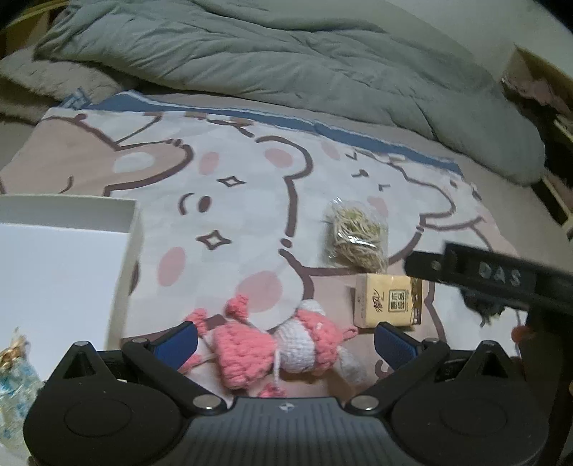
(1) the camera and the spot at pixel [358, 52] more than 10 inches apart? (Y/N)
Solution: Y
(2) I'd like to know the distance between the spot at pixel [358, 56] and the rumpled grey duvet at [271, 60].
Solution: 12.2 inches
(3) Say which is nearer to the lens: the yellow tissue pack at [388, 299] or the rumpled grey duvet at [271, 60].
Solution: The yellow tissue pack
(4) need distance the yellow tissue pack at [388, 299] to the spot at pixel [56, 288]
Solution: 13.2 inches
